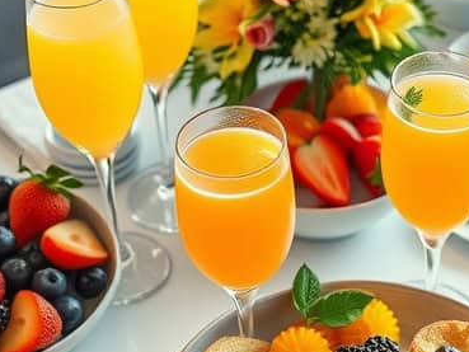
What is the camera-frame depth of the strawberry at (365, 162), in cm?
134.4
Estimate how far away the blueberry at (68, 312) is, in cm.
118.7
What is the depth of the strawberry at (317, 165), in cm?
131.3
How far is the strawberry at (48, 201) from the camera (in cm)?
123.9
